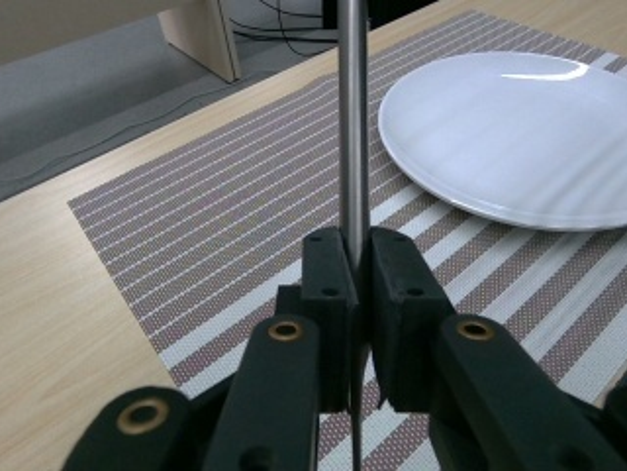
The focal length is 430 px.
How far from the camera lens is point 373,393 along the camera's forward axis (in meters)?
0.193

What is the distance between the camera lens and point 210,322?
225 mm

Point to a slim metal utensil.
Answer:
(353,126)

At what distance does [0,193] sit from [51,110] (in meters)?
0.476

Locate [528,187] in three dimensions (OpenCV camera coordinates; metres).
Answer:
(0.136, -0.030, 0.265)

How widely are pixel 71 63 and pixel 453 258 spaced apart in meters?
2.202

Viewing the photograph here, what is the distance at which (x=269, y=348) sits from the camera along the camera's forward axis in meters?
0.063

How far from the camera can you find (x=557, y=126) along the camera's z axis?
30.5 cm

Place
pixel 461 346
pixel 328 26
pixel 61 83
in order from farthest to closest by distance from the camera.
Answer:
pixel 61 83
pixel 328 26
pixel 461 346

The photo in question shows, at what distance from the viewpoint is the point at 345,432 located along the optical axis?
18.3 centimetres

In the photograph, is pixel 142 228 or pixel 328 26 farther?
pixel 328 26

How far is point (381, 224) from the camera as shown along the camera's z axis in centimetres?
26.2

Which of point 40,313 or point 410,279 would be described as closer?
point 410,279

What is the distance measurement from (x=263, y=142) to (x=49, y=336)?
7.51 inches

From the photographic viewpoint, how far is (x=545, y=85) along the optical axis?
1.110ft

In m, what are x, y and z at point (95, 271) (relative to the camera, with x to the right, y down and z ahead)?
(-0.130, 0.022, 0.254)

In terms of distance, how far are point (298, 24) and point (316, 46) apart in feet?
0.846

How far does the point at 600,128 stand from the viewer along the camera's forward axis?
29.9 centimetres
